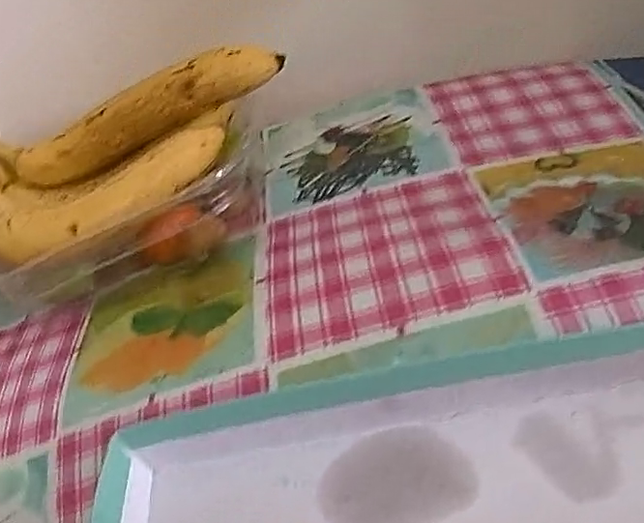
If I'm looking through this camera, how far away is the spot at pixel (6,425), in inches?
Answer:
11.9
If I drew a straight line from the spot at pixel (375,408) to the spot at pixel (469,62), how long would it be, in inches?
Answer:
12.6
Given the spot at pixel (480,54) and the spot at pixel (478,492), return the one closer to the camera.
Answer:
spot at pixel (478,492)
between the spot at pixel (375,408) and the spot at pixel (495,61) which is further from camera
Answer:
spot at pixel (495,61)
Could you estimate how far the spot at pixel (469,62) is from the camera, in inches?
Answer:
17.4
What's the length of the vector from the spot at pixel (480,54) to the spot at pixel (495,61), in inches?
Answer:
0.6
Measure how far the spot at pixel (478,492) and the spot at pixel (6,425) are from each other. Measure in inches.
Answer:
10.5
What's the range from the camera to the spot at pixel (314,47), in inches?
Answer:
17.0
